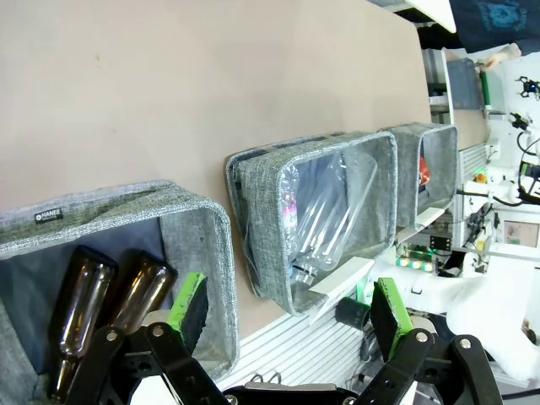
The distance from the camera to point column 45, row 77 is 24.8 centimetres.
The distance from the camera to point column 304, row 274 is 50.5 centimetres.
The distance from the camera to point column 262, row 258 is 39.7 centimetres.
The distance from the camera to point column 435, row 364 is 8.5 centimetres.
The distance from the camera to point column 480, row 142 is 197.1 centimetres.
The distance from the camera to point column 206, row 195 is 39.6 centimetres.
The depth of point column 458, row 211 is 163.9 centimetres.
